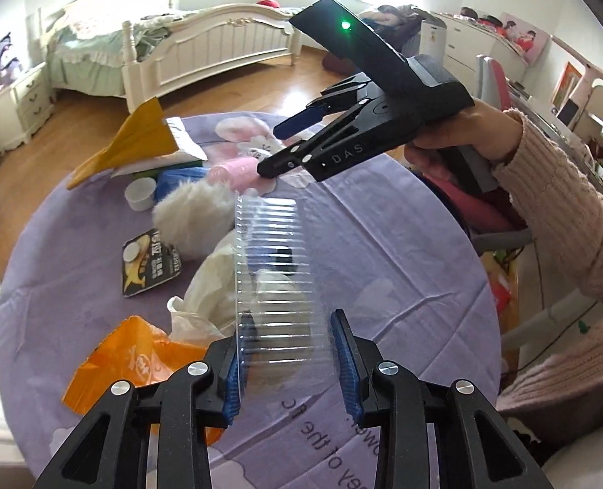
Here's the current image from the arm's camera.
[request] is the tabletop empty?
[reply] no, several items on it
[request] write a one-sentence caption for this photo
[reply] A gripper holds a clear ridged plastic piece over a cluttered round table in a bedroom.
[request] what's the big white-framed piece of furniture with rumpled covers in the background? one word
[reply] Bed
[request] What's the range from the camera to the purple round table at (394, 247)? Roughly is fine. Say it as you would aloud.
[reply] twenty-six centimetres
